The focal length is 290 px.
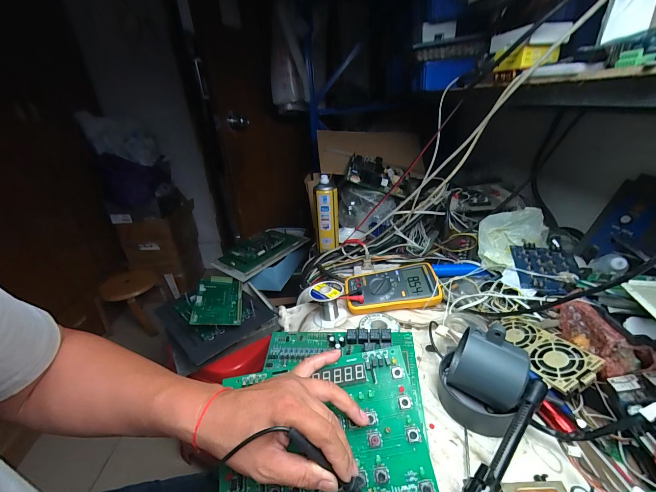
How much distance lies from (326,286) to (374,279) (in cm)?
10.3

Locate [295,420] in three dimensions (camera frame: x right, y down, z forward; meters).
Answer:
(-0.028, 0.148, 0.250)

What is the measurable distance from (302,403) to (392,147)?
91.8 cm

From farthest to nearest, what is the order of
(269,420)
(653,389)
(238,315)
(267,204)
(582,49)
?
1. (267,204)
2. (238,315)
3. (582,49)
4. (653,389)
5. (269,420)

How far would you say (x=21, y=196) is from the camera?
1177 mm

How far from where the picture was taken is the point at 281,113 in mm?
1164

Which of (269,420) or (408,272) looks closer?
(269,420)

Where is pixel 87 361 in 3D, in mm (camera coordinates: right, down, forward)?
(-252, 121, 308)

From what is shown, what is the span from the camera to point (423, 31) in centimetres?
68.9

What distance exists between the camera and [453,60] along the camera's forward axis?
2.333 feet

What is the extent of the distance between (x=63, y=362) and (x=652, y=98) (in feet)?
2.174

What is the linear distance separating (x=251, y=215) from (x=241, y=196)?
0.096 metres

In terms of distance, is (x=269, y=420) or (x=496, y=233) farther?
(x=496, y=233)

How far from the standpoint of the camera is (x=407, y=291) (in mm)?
563

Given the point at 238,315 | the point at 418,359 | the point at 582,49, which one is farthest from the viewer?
the point at 238,315

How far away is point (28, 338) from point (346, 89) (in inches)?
42.75

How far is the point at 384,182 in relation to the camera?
0.865 meters

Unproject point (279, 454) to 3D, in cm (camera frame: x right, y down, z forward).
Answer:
(-4.2, 18.0, 25.4)

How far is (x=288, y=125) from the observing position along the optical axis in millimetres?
1227

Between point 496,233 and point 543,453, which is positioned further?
point 496,233

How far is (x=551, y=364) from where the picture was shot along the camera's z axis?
383 mm

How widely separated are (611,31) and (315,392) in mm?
515

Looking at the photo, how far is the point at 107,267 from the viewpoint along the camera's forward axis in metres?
1.450
